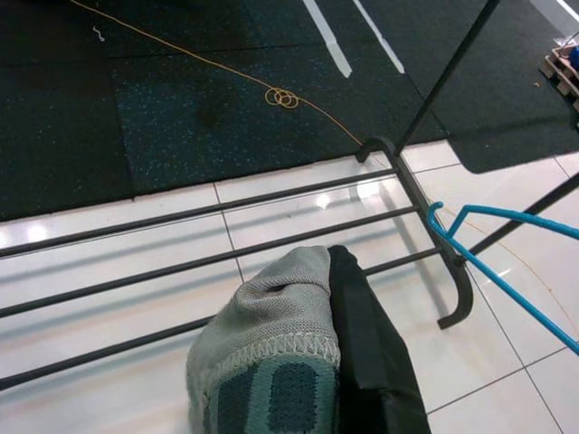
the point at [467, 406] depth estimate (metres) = 0.74
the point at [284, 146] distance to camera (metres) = 0.95
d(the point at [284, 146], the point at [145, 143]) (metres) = 0.34
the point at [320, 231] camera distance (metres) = 0.75
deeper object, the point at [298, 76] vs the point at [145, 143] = point at [298, 76]
